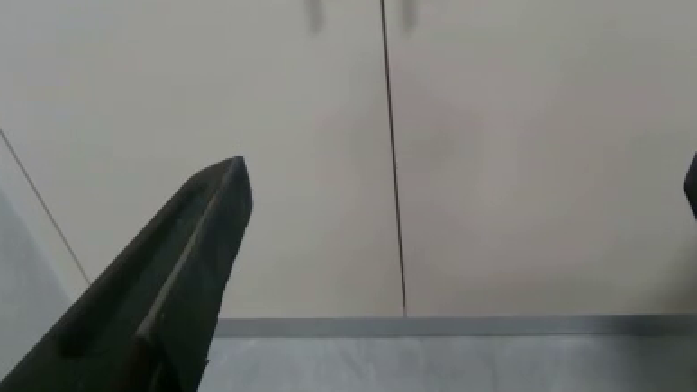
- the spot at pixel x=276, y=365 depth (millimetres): 897
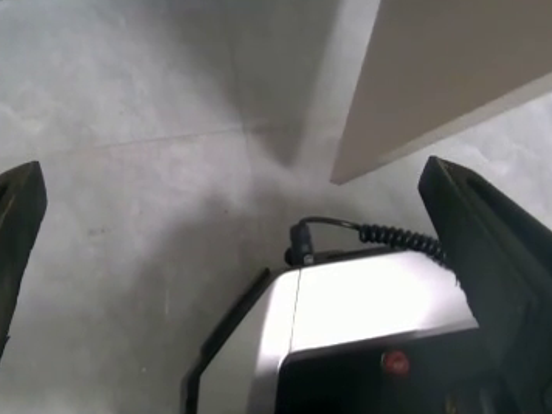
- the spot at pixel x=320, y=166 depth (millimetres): 877
